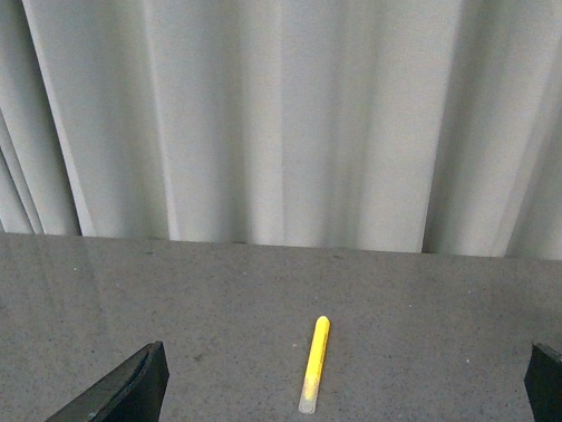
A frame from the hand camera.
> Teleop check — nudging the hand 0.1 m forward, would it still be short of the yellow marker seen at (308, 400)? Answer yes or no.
Yes.
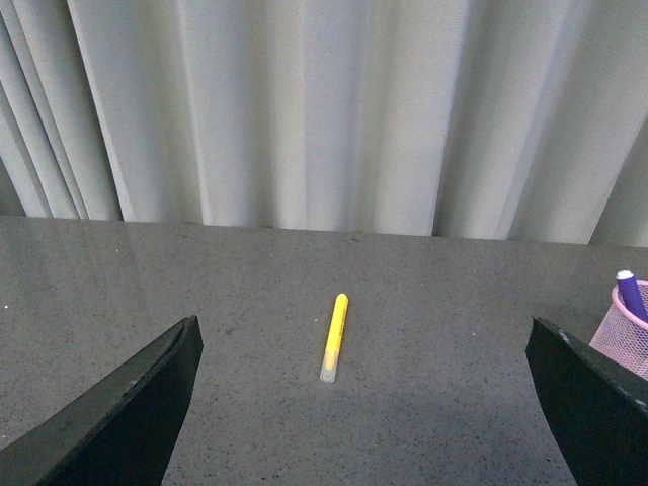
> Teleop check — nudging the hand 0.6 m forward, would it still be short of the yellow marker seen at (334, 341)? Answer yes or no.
No.
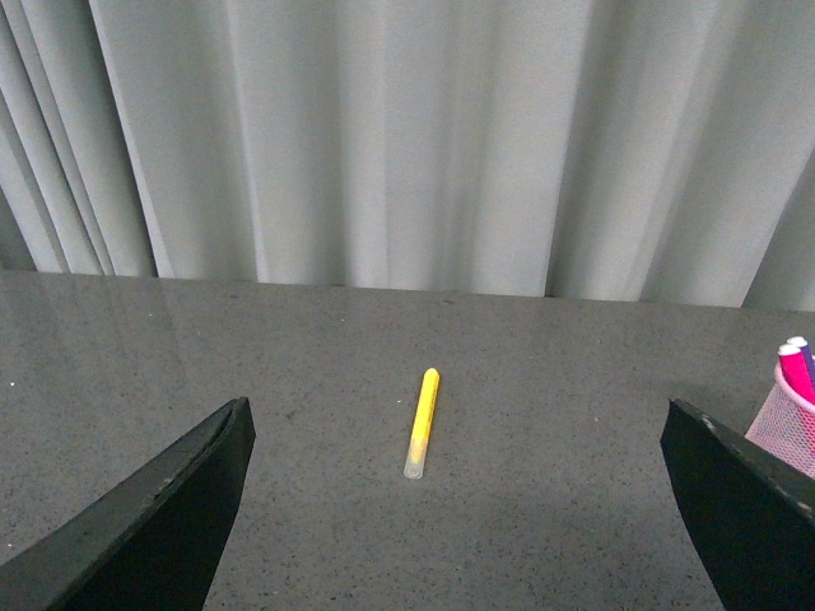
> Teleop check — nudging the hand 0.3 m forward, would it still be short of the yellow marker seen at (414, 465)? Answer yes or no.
No.
